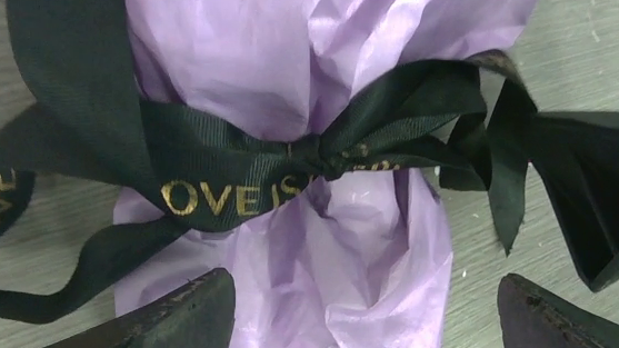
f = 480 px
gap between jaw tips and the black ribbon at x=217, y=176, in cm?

The fingertips are 5.4 centimeters from the black ribbon at x=217, y=176.

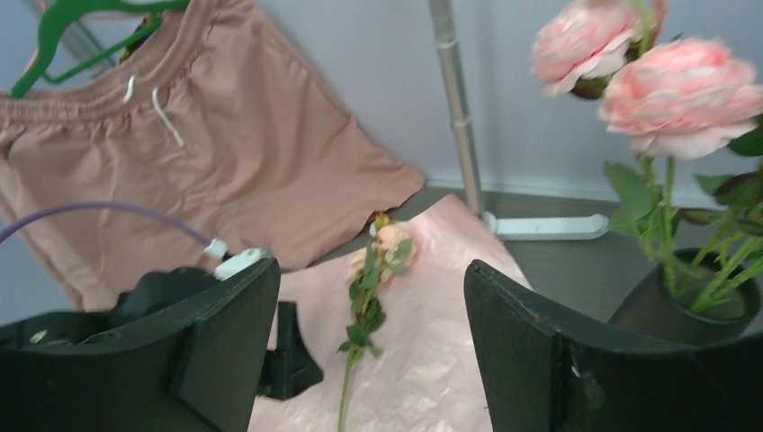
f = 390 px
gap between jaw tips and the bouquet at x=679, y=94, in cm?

The fingertips are 20.2 centimeters from the bouquet at x=679, y=94.

